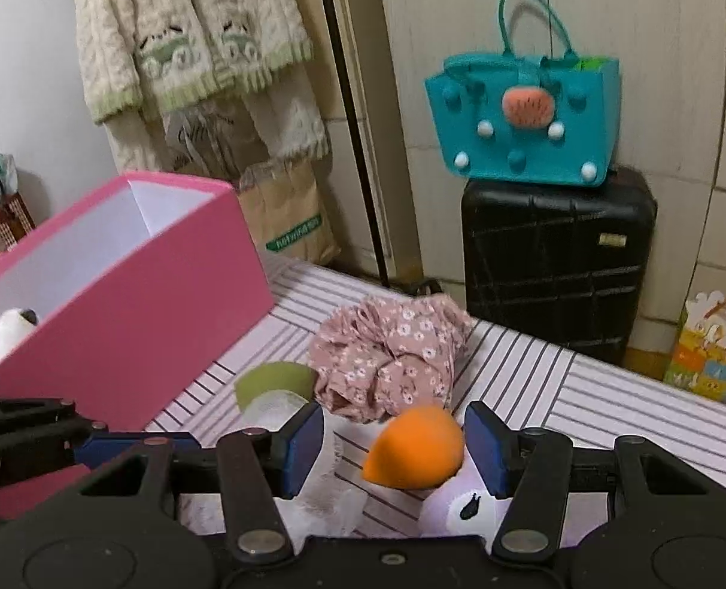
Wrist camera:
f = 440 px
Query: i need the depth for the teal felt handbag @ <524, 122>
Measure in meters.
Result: 0.628 meters
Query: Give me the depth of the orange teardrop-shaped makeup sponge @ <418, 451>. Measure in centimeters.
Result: 19.7 centimeters
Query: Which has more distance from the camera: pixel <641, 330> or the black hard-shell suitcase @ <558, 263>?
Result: pixel <641, 330>
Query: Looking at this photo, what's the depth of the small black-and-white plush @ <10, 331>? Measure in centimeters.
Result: 28.6 centimeters
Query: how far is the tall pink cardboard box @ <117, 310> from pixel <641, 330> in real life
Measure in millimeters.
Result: 1124 millimeters
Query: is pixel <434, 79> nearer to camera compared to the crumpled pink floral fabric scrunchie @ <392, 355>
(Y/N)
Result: N
